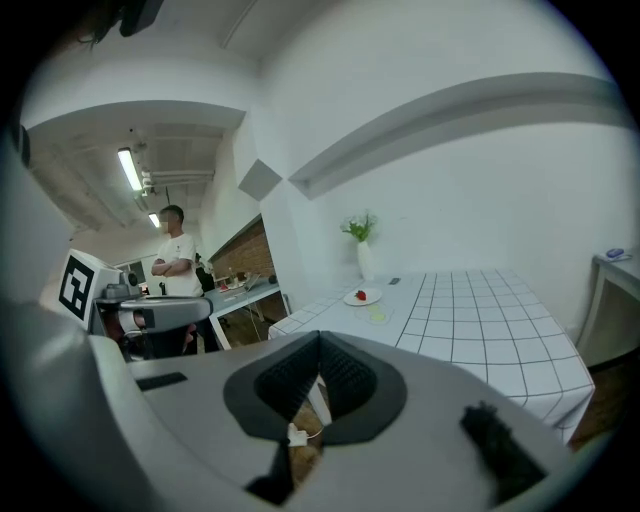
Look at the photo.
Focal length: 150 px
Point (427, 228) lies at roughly 0.552 m from the camera.
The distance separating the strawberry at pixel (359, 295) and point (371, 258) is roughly 0.249 m.
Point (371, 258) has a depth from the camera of 0.710 m.
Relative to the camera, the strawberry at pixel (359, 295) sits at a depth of 0.525 m.
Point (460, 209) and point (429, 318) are 0.443 m apart.
